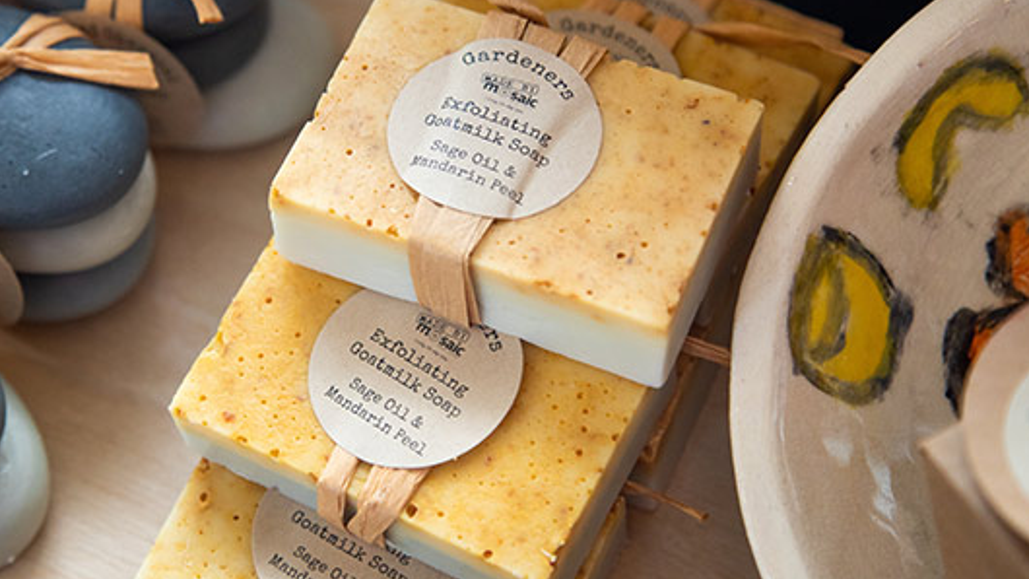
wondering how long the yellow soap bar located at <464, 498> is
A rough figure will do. 73 mm
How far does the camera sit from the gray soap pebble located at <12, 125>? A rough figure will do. 431 mm
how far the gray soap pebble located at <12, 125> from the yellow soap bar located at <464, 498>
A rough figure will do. 109 mm
